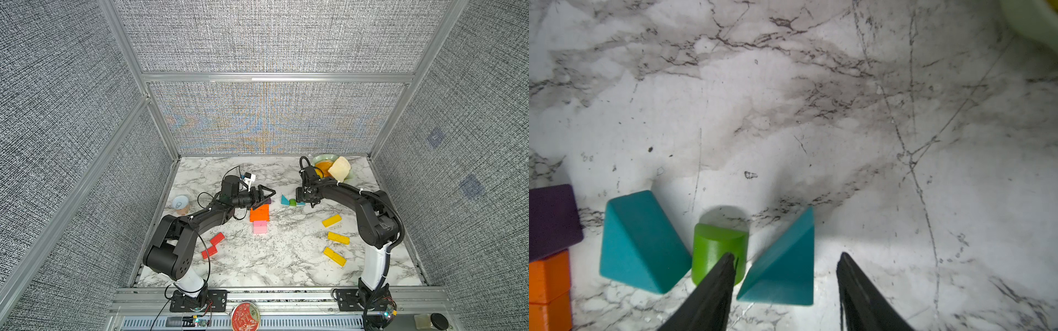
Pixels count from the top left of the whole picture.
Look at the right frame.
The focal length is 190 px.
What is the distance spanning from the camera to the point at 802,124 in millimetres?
117

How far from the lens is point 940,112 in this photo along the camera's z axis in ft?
0.356

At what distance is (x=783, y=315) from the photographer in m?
0.123

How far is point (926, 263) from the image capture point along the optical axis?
4.45 inches

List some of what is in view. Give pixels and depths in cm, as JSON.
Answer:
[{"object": "teal triangle", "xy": [784, 266], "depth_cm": 9.3}, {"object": "lime-green stub", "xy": [716, 248], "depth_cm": 10.9}]

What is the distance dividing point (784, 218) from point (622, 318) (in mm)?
141

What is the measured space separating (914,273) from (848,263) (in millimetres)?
60

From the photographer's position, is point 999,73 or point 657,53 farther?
point 657,53

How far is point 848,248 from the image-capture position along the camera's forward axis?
118 millimetres

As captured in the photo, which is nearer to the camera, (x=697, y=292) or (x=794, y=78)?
(x=697, y=292)

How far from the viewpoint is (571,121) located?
0.134 metres

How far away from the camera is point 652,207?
12.3 cm

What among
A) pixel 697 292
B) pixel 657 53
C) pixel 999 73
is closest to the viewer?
pixel 697 292

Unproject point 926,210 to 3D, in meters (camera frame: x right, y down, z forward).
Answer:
(0.083, 0.027, 0.112)

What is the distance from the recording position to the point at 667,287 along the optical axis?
0.105m

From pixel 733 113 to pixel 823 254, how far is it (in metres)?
0.103

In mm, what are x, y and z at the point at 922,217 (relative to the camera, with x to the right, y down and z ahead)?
(81, 31, 112)

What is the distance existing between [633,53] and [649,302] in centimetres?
16.4
